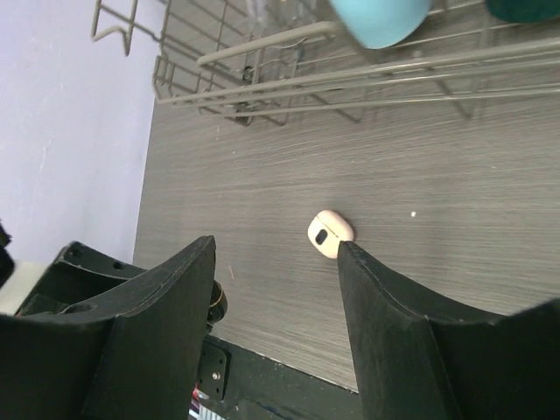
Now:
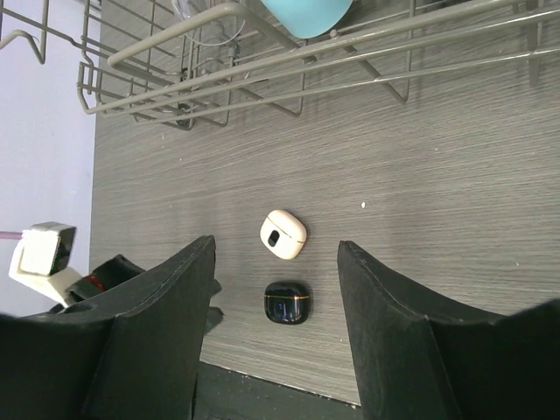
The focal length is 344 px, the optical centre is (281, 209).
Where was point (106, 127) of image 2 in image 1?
[164, 114]
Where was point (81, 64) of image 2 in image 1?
[158, 57]
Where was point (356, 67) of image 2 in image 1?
[420, 82]
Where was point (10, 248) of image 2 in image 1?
[68, 219]
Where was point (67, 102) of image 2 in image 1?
[129, 88]
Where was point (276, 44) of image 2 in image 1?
[340, 50]
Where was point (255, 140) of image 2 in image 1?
[310, 141]
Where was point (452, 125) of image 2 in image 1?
[514, 145]
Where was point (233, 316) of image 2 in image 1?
[272, 306]
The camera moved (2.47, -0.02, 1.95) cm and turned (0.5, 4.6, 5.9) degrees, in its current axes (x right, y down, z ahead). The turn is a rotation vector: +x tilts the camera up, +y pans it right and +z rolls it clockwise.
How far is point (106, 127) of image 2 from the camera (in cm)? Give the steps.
Same point in image 1: (164, 114)
Lens distortion: small
Without the rotation = (164, 114) rotated by (-0.5, -4.6, -5.9) degrees = (123, 129)
Disparity in x = 123 - 106 = 17 px
Pixels from centre = 123 - 281 = -158 px
Depth = (focal length · move right - pixels from centre · move ahead) / disparity = (344 · 2.47 - (-158) · 1.95) / 17 = (849.68 - (-308.1)) / 17 = 1157.78 / 17 = 68.1 cm
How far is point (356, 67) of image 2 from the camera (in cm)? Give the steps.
Same point in image 1: (420, 82)
Lens distortion: small
Without the rotation = (420, 82) rotated by (-0.5, -4.6, -5.9) degrees = (375, 77)
Disparity in x = 375 - 356 = 19 px
Pixels from centre = 375 - 281 = 94 px
Depth = (focal length · move right - pixels from centre · move ahead) / disparity = (344 · 2.47 - 94 · 1.95) / 19 = (849.68 - 183.3) / 19 = 666.38 / 19 = 35.1 cm
